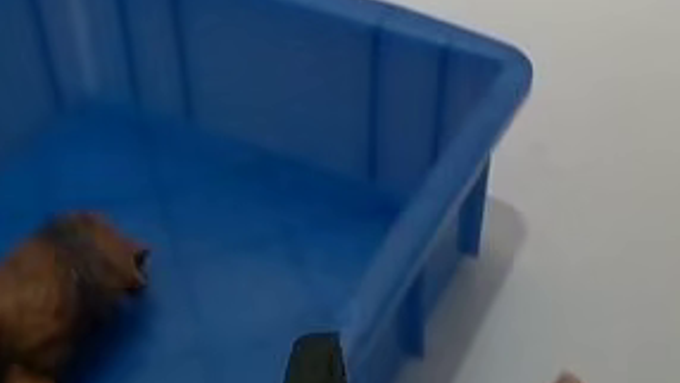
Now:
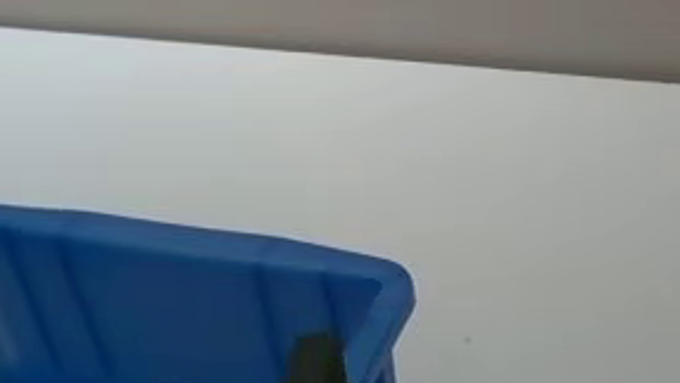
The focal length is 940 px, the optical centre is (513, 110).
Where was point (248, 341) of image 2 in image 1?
[345, 104]
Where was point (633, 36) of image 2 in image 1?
out of view
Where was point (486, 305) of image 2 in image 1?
[559, 120]
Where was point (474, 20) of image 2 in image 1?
out of view
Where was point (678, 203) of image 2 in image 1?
out of view
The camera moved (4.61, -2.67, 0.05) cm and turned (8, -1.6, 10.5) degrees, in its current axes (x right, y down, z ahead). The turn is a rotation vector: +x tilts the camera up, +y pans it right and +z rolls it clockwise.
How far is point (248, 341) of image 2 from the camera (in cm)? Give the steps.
Match in image 1: (345, 104)
Lens distortion: small
With the camera's turn undone = (345, 104) rotated by (-8, 1.6, -10.5) degrees = (384, 264)
Parallax in x = 384 - 248 = 136 px
Pixels from centre = 384 - 513 = -129 px
Depth = (focal length * move right - pixels from centre * move ahead) / parallax = (940 * 4.61 - (-129) * 0.05) / 136 = (4333.4 - (-6.45)) / 136 = 4339.85 / 136 = 31.9 cm
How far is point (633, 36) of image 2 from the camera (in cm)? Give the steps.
Match in image 1: out of view, so can't triangulate
Depth by eye ≈ 53.7 cm
